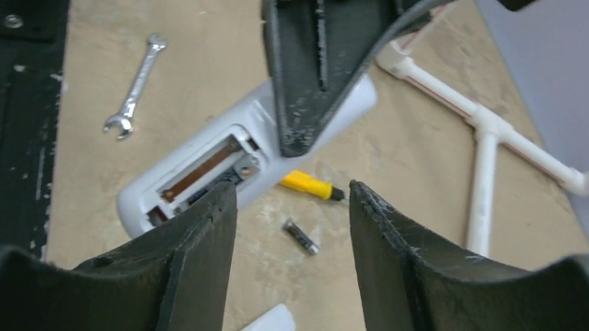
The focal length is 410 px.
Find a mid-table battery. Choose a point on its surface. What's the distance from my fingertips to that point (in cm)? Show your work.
Where the fingertips would meet: at (293, 191), depth ≈ 14.8 cm
Mid-table battery: at (300, 237), depth ≈ 40.5 cm
Forward = object depth - fingertip depth = 40.5 - 14.8 = 25.7 cm
Right of the fingertips ≈ 0.4 cm
Down from the fingertips ≈ 9.1 cm
Distance = sqrt(forward^2 + right^2 + down^2) = sqrt(25.7^2 + 0.4^2 + 9.1^2) = 27.3 cm
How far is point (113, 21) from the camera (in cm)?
43.9
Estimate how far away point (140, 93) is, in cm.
41.2
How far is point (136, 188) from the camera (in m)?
0.192
